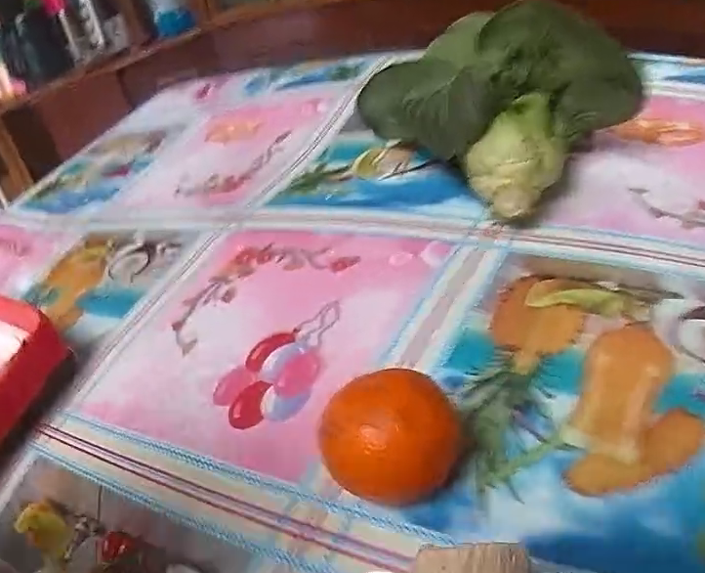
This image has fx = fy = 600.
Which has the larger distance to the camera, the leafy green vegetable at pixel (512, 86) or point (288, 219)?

Point (288, 219) is more distant.

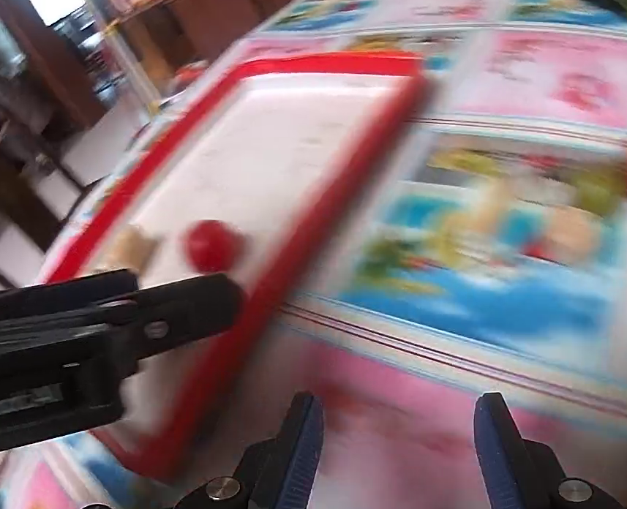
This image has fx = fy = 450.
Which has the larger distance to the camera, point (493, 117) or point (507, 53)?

Point (507, 53) is more distant.

